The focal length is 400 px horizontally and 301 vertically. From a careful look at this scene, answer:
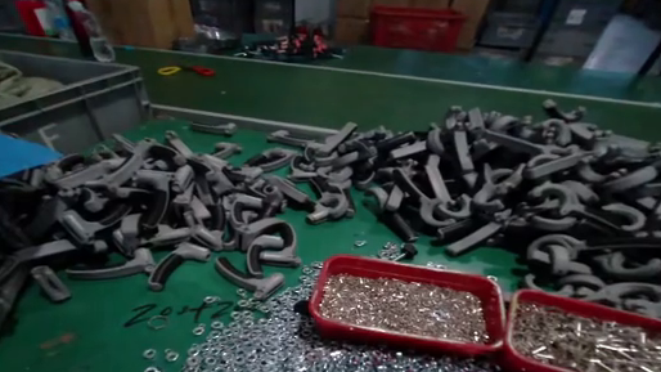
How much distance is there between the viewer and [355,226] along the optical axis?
649 mm

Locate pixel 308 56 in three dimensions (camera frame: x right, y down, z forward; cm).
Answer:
(-8.4, -59.6, 168.0)

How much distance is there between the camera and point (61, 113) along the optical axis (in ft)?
2.673

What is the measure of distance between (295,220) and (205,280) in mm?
206

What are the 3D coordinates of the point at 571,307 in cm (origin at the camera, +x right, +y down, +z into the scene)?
(26.2, 17.6, 41.0)

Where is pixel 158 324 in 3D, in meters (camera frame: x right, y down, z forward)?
(-0.199, 0.210, 0.418)

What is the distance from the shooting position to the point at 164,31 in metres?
1.751

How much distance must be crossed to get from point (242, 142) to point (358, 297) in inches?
24.85

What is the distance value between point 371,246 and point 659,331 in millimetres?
359

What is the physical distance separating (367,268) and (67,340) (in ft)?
1.152

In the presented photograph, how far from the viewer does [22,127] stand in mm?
753

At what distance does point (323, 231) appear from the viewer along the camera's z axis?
632 mm

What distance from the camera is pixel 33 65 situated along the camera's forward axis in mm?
972

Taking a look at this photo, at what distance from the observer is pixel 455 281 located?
17.64 inches

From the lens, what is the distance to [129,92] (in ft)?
3.233

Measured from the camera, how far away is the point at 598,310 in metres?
0.408
